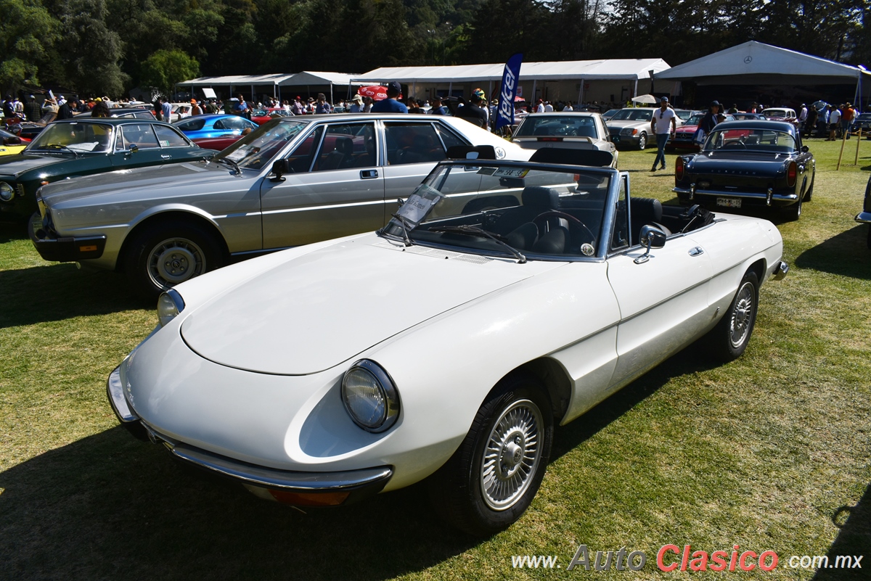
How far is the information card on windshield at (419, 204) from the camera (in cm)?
377.3
